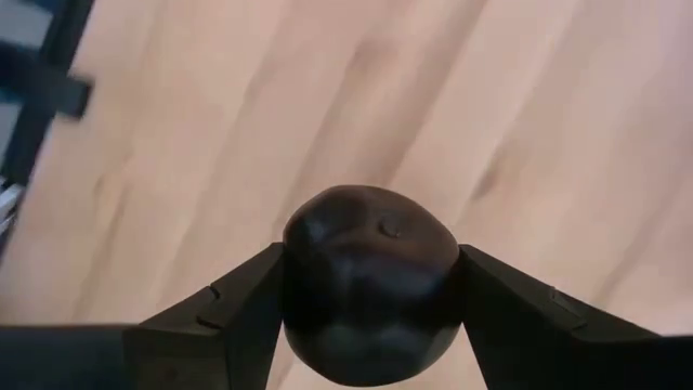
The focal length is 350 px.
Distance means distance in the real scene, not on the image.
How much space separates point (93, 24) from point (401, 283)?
8.71 inches

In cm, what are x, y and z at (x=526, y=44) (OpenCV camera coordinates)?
(9.4, -7.8, 17.9)

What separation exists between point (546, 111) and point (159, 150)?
0.21m

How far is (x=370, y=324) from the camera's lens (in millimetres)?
86

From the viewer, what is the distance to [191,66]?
0.632 feet

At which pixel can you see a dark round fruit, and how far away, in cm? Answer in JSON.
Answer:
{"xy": [368, 275], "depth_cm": 8.7}

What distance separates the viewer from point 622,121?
0.18 meters

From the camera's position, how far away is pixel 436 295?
0.09 m

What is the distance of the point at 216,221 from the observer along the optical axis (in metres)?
0.20

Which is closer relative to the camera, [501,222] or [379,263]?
[379,263]

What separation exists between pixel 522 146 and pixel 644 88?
66mm

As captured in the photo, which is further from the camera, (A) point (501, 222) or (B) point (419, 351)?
(A) point (501, 222)

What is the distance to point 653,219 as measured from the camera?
0.18 meters

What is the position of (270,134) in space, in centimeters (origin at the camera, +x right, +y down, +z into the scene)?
(-4.0, -3.4, 19.3)

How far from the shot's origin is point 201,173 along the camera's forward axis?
19.8cm

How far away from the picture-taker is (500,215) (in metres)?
0.19

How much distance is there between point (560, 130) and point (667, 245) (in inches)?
3.30

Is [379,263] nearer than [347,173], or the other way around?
[379,263]
